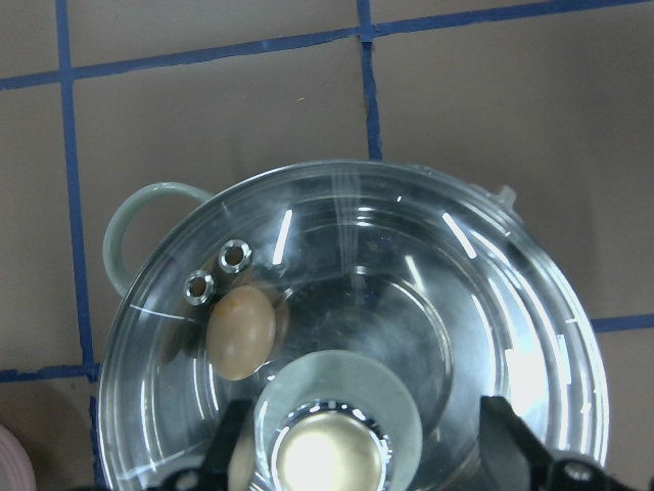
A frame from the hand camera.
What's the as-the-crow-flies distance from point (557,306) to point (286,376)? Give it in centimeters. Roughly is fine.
13

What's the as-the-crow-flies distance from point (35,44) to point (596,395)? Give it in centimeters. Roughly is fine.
47

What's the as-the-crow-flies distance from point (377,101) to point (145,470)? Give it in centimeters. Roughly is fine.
29

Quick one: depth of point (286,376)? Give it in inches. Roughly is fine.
8

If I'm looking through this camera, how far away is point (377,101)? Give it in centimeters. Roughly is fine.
36

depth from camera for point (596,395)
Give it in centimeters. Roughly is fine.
22

